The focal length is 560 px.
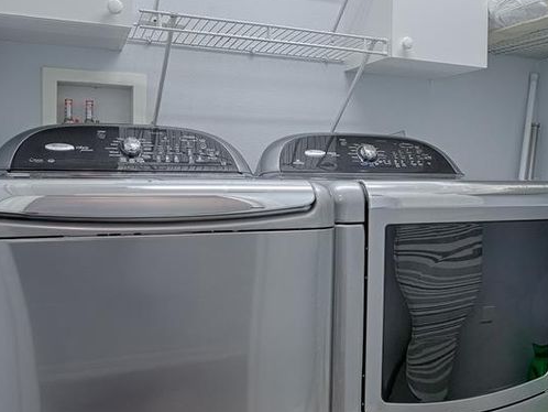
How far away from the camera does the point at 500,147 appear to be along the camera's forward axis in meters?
2.52

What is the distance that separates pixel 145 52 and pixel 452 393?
1431mm

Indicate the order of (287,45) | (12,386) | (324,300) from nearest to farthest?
(12,386) → (324,300) → (287,45)

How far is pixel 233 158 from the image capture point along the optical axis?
1700 millimetres

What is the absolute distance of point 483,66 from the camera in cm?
198

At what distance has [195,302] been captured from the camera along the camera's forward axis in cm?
118

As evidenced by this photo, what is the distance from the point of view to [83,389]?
3.65ft

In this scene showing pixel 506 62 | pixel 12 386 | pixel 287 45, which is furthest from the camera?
pixel 506 62

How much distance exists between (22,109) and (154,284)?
37.8 inches

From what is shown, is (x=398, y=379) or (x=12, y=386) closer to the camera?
(x=12, y=386)

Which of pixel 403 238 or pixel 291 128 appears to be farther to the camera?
pixel 291 128

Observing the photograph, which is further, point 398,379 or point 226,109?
point 226,109

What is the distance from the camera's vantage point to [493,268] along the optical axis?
4.77 ft

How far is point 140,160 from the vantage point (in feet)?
5.17

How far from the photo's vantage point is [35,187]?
3.50 feet

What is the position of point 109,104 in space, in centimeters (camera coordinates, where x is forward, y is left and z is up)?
(188, 54, 34)

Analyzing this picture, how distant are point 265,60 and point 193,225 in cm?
108

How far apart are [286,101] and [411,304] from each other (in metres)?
1.01

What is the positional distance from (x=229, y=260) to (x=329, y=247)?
0.79 feet

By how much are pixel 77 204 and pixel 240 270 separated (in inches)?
14.0

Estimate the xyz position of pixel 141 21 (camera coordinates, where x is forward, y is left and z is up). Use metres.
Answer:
(1.67, 0.39, 0.55)

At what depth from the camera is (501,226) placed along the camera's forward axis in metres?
1.46

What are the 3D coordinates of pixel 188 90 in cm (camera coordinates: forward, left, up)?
(197, 29, 40)
